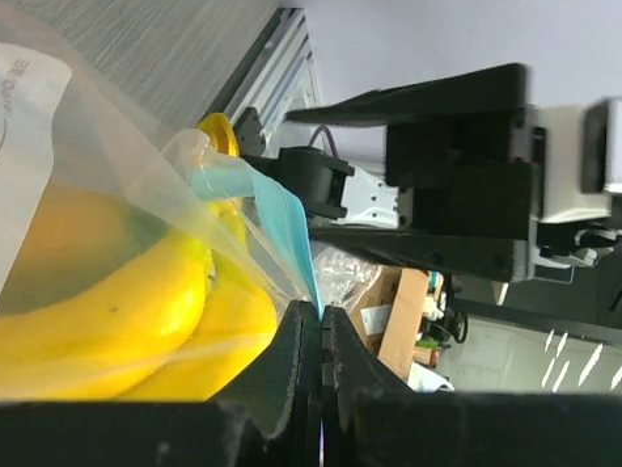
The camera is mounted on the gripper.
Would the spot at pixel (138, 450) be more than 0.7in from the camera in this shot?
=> Yes.
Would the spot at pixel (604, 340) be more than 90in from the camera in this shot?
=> Yes.
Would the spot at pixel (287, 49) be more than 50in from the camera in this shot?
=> No.
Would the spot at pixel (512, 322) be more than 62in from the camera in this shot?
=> Yes.
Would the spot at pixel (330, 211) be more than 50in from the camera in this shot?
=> No.
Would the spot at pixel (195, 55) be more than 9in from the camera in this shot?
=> Yes.
